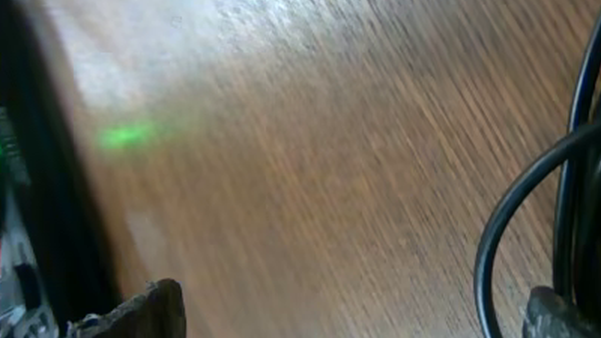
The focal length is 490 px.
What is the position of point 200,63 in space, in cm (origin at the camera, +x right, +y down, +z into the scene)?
(-3.5, -3.8, 17.7)

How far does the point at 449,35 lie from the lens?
0.350 ft

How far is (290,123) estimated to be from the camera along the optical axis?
0.15 meters

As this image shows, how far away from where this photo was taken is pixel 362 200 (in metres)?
0.14

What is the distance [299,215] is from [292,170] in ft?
0.05

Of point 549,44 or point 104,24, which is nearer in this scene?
point 549,44

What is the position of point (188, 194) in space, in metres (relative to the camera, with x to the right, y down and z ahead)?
(-0.043, 0.010, 0.198)

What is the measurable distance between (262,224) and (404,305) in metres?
0.06

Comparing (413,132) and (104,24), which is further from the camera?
(104,24)

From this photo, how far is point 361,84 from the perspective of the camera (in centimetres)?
12.8

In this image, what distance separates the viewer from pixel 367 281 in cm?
13.9

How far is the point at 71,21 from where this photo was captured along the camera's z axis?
246 mm

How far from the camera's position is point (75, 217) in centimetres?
27.0

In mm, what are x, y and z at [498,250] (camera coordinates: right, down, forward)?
(45, 19, 108)

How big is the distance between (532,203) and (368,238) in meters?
0.05

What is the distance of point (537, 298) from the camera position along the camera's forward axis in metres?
0.09

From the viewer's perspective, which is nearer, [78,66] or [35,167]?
[78,66]

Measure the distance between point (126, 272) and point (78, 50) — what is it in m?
0.11

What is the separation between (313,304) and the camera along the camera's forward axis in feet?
0.52

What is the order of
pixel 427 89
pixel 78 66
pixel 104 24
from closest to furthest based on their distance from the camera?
pixel 427 89
pixel 104 24
pixel 78 66

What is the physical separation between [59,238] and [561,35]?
0.25 meters

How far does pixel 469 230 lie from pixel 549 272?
20 millimetres

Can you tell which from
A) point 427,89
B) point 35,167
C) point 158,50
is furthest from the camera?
point 35,167
